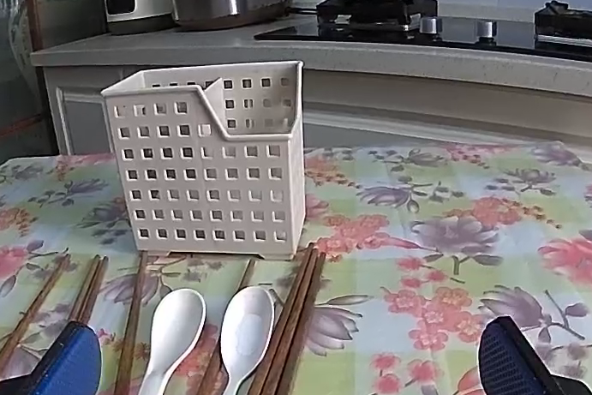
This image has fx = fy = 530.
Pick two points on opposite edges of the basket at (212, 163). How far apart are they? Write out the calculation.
Actual size ≈ 16.4 cm
Opposite edges: (201, 65), (205, 253)
Size in pixels = √((205 − 201)² + (253 − 65)²) = 188 px
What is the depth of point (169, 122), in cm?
39.5
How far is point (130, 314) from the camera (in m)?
0.368
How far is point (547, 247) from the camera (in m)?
0.421
